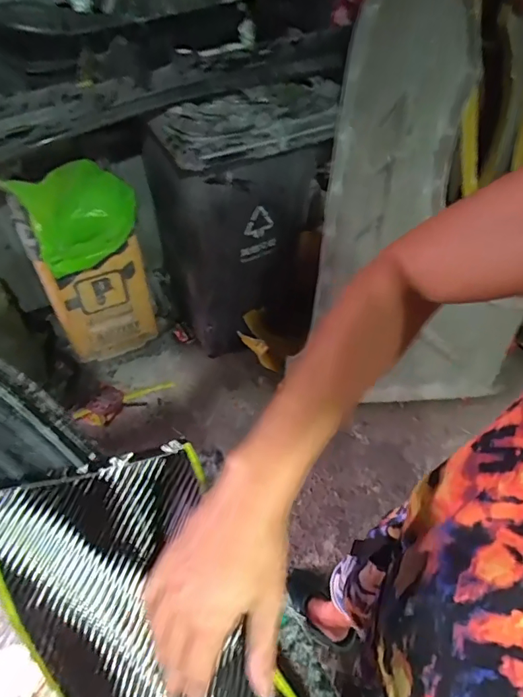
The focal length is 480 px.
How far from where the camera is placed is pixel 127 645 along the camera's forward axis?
15.18 inches

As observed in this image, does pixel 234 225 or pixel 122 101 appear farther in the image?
pixel 234 225

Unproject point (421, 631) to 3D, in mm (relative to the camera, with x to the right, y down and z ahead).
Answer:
(115, 204, 344)

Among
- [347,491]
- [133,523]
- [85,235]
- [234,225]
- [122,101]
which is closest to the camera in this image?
[133,523]

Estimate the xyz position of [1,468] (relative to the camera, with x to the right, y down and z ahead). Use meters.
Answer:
(-0.222, 0.103, 0.410)

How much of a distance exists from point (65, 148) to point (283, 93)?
2.243ft

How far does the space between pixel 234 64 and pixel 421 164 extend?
54.0cm

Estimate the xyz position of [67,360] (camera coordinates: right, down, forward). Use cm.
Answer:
(-70.0, 4.4, 172.6)

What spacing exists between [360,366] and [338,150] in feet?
3.255

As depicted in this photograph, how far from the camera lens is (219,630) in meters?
0.313

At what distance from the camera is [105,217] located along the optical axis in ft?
3.828

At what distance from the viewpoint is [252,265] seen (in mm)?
1495

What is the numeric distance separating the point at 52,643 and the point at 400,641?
0.876 ft

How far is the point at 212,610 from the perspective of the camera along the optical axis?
0.316 m

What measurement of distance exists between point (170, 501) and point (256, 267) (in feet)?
3.723

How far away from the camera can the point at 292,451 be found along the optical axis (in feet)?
1.143

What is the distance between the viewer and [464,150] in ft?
4.717

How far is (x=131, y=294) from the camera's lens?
5.039ft

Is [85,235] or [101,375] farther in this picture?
[101,375]

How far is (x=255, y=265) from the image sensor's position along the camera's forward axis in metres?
1.498

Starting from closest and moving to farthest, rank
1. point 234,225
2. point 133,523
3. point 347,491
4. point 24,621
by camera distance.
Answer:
point 24,621
point 133,523
point 234,225
point 347,491

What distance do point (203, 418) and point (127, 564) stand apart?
1202 mm

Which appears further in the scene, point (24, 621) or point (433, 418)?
point (433, 418)
